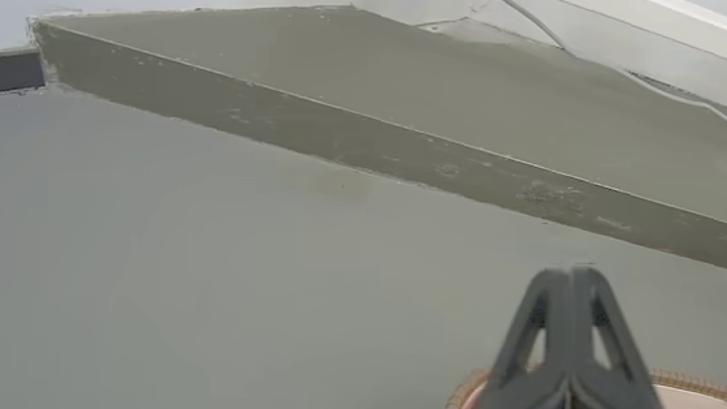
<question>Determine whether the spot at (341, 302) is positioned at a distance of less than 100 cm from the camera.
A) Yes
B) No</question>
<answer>A) Yes</answer>
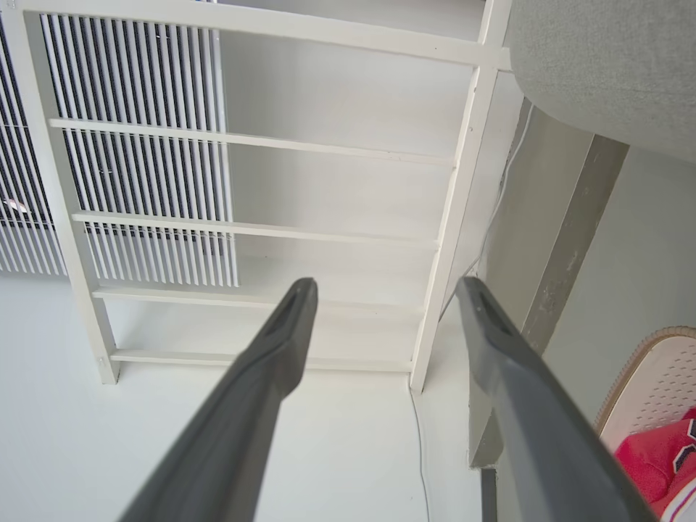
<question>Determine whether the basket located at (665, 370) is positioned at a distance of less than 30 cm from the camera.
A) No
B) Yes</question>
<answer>A) No</answer>
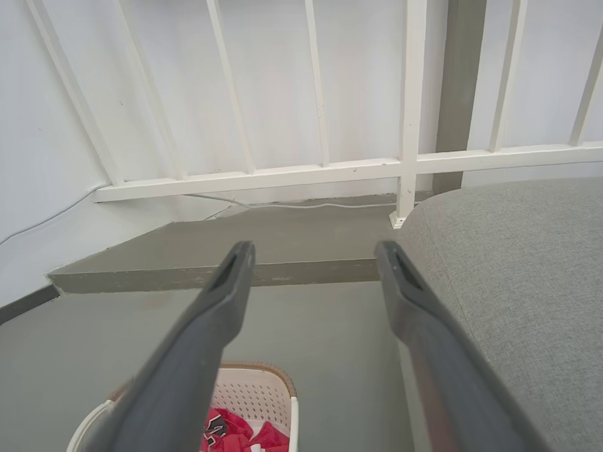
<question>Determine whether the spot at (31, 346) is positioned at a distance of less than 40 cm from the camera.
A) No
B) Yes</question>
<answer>A) No</answer>
